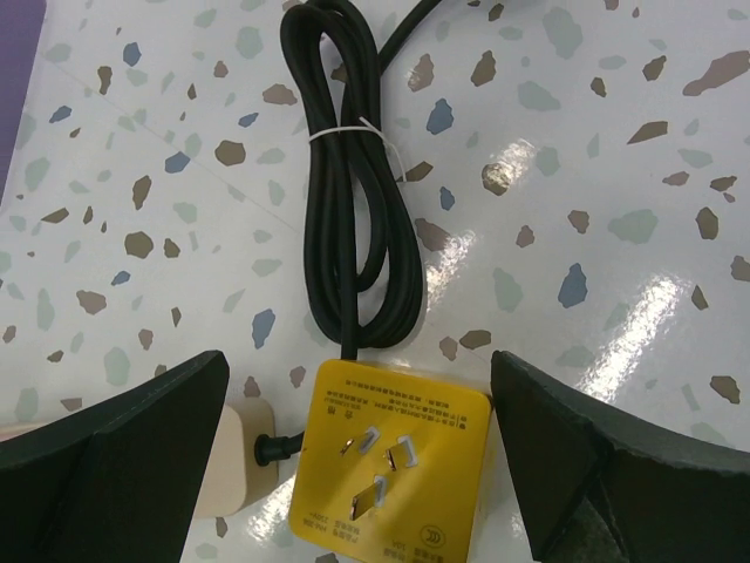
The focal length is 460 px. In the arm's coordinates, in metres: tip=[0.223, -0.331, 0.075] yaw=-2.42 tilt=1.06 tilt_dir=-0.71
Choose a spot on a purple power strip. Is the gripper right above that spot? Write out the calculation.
Purple power strip: at (21, 40)
Spot straight below the gripper: (359, 361)
Error right in the picture ≈ -0.230 m
Error up in the picture ≈ 0.197 m
Picture right, in the arm's axes = (cos(yaw), sin(yaw)) = (cos(-2.42), sin(-2.42)) = (-0.751, -0.661)
Picture up, in the arm's axes = (-sin(yaw), cos(yaw)) = (0.661, -0.751)
Move = error right * picture right + error up * picture up = -0.230 * (-0.751, -0.661) + 0.197 * (0.661, -0.751) = (0.303, 0.004) m
New position = tip + move = (0.223, -0.331) + (0.303, 0.004) = (0.526, -0.327) m
Length of the move = sqrt(0.303^2 + 0.004^2) = 0.303 m
Lined up (within 0.02 m)? 0.303 >= 0.02, so no
